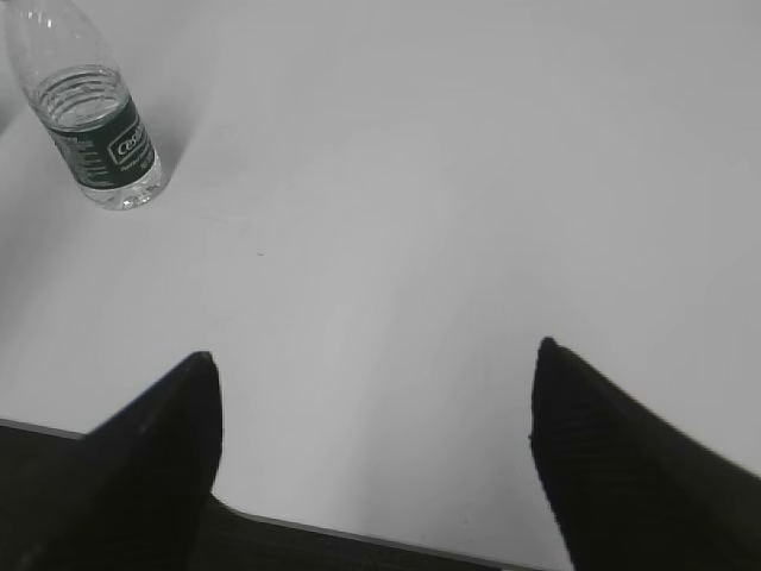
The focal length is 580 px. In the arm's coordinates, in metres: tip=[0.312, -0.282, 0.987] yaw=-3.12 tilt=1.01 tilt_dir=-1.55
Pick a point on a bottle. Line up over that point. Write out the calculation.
Bottle: pixel (95, 114)
Going straight down, the gripper lands at: (366, 544)
Offset right in the image ~ -0.168 m
Offset up in the image ~ 0.235 m
Image right, in the arm's axes = (cos(yaw), sin(yaw)) = (cos(-3.12), sin(-3.12)) = (-1.000, -0.022)
Image up, in the arm's axes = (-sin(yaw), cos(yaw)) = (0.022, -1.000)
Move = offset right * image right + offset up * image up = -0.168 * (-1.000, -0.022) + 0.235 * (0.022, -1.000) = (0.173, -0.231) m
Goal = tip + move = (0.312, -0.282) + (0.173, -0.231) = (0.485, -0.513) m
Length of the move = sqrt(0.173**2 + (-0.231)**2) = 0.289 m
Lined up already (within 0.02 m)? 0.289 >= 0.02, so no
